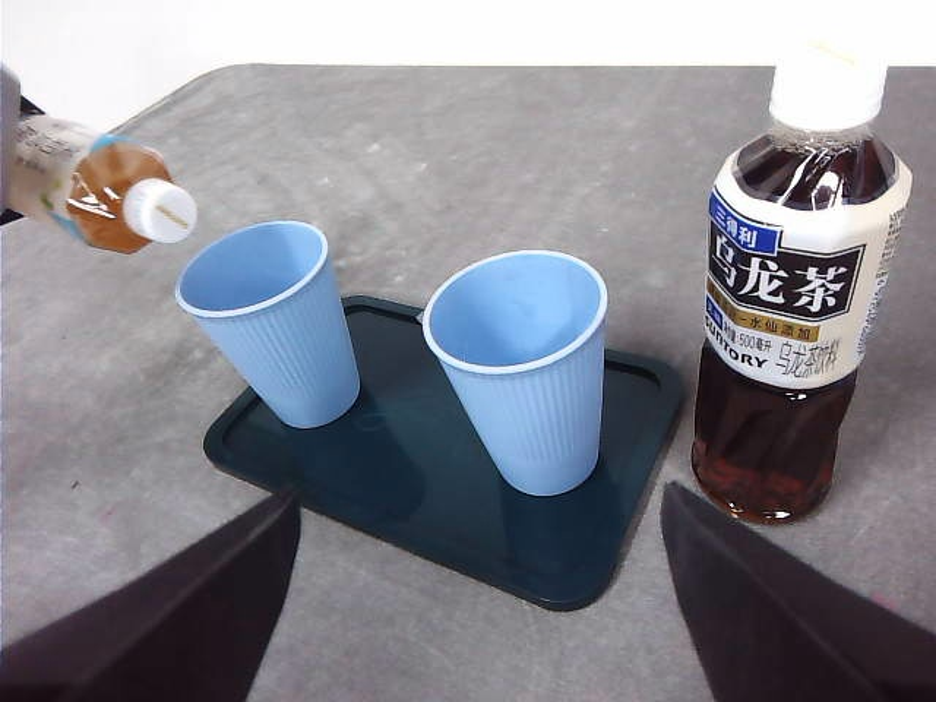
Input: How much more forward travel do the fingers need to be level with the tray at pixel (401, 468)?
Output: 8.7 inches
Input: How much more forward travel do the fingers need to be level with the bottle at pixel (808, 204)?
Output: 3.9 inches
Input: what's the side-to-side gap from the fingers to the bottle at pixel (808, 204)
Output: 3.9 inches right
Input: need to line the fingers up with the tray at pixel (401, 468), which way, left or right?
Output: Left
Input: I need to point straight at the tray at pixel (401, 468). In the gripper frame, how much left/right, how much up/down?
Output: 1.8 inches left, 5.0 inches down
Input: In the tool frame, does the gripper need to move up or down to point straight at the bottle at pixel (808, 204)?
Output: Up
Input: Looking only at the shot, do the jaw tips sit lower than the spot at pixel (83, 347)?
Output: Yes
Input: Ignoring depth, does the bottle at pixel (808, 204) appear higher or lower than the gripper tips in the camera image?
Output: Higher
